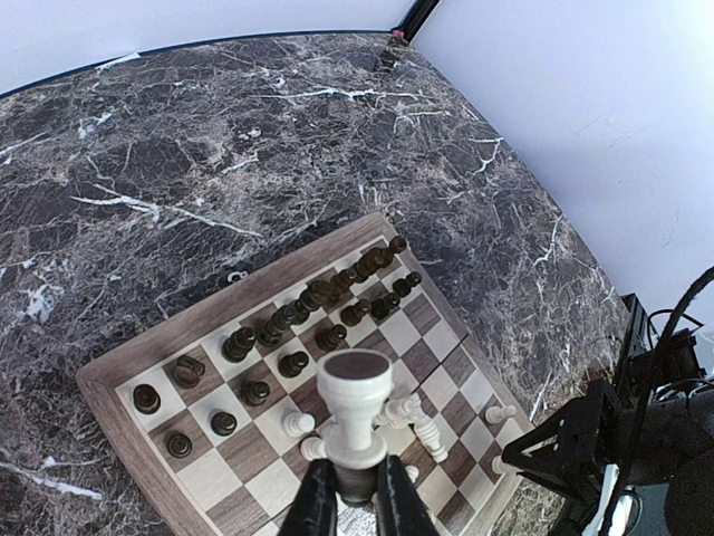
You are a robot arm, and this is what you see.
The spot at 565,42 — depth in cm? -> 52.7
the depth at the spot at 81,277 in cm? -> 23.8
From where the camera stands, is the spot at 362,262 or the spot at 599,281 closer? -> spot at 362,262
distance from camera to the spot at 191,219 in cm? -> 30.0
Estimate the camera's range to the spot at 288,135. Report lengths in cm. -> 39.3
